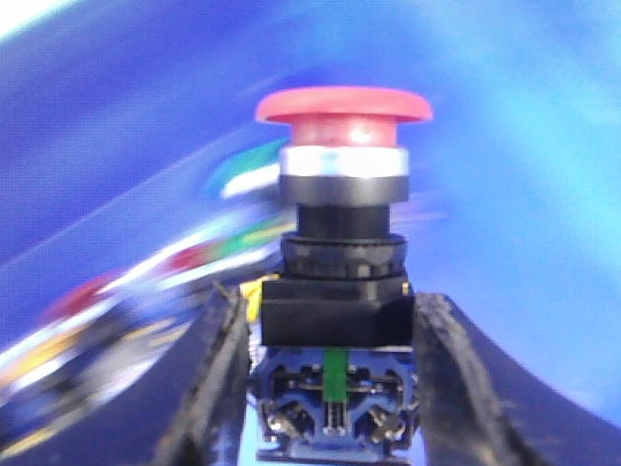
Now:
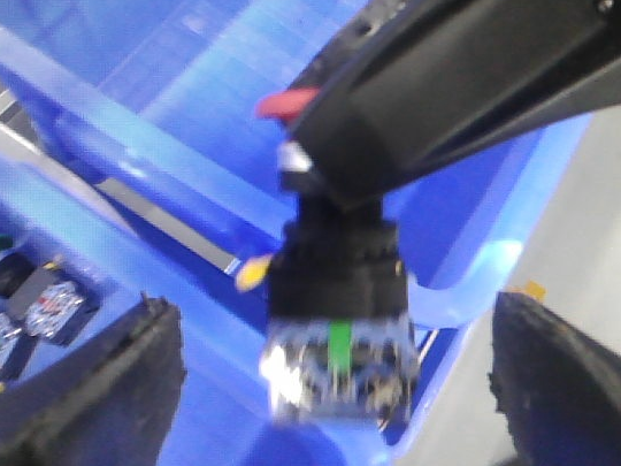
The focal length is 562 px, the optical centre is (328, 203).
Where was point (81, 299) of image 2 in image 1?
hidden
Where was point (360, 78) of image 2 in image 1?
moved
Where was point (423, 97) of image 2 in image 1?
moved
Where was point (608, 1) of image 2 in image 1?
out of view
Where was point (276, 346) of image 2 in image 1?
moved
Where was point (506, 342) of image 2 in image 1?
on the gripper
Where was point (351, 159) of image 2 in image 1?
moved
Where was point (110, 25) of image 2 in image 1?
out of view
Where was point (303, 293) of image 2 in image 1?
moved
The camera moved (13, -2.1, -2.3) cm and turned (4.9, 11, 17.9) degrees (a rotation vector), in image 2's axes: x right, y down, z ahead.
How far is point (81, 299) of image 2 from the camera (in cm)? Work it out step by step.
Match in image 1: hidden, so can't triangulate
Estimated depth ≈ 35.1 cm
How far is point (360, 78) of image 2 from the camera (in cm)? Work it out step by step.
Match in image 1: it moved, so can't triangulate
Estimated depth ≈ 10.9 cm
